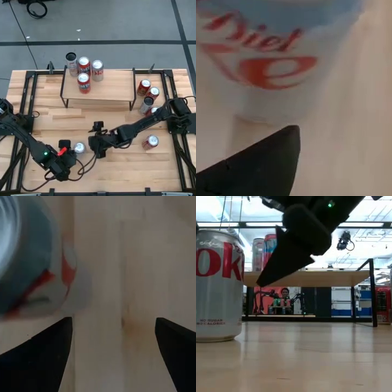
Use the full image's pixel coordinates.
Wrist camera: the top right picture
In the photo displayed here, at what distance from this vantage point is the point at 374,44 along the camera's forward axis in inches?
8.27

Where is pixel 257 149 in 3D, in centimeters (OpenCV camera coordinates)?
(-1.0, 1.5, 8.7)

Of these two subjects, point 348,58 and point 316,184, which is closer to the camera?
point 316,184

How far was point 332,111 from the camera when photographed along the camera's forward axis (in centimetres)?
19.0

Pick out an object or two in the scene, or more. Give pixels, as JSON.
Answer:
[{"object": "can", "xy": [265, 24]}]

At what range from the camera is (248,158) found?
3.20 inches

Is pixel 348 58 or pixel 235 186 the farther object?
pixel 348 58

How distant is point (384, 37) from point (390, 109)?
0.060 metres

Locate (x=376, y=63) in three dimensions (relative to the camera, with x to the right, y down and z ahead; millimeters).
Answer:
(62, -26, 205)

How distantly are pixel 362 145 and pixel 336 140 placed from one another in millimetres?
18

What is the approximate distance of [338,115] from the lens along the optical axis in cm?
19.0

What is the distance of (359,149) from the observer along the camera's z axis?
0.184 m

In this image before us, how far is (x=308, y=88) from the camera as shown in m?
0.194

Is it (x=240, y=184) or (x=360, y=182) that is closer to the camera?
(x=240, y=184)

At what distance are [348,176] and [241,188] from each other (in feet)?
0.392

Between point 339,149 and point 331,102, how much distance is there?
0.032m

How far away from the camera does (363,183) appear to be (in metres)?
0.177

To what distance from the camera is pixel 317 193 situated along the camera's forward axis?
0.569 ft
